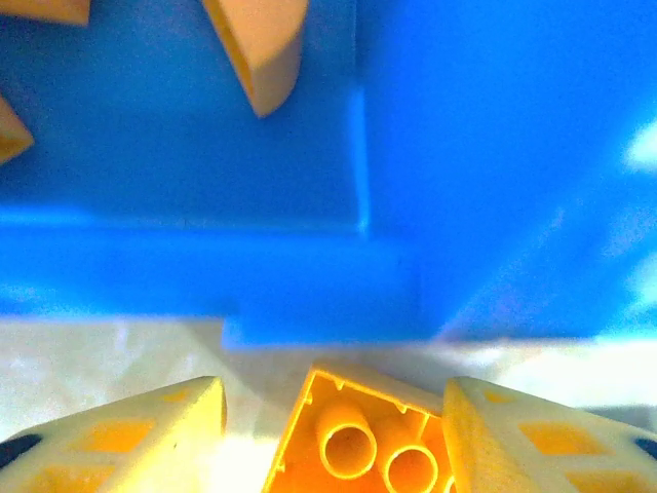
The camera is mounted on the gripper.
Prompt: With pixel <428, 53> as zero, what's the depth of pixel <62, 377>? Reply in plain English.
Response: The front-to-back separation from pixel <428, 53> back to pixel <62, 377> is 0.045 m.

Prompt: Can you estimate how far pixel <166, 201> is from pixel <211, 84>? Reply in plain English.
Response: In the real scene, pixel <211, 84> and pixel <166, 201> are separated by 0.033 m, point to point.

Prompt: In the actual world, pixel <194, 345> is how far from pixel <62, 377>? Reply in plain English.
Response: A straight line from pixel <194, 345> to pixel <62, 377> would be 0.035 m long.

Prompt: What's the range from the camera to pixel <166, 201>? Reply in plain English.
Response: From the viewpoint of this photo, pixel <166, 201> is 0.105 m away.

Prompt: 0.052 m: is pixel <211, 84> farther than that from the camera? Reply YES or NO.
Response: YES

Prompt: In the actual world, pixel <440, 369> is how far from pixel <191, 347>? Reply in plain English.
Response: Going straight from pixel <440, 369> to pixel <191, 347> covers 0.071 m.

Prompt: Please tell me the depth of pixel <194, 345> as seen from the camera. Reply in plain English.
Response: Looking through the camera, pixel <194, 345> is about 0.109 m away.

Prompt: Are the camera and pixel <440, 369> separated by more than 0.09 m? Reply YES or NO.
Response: YES

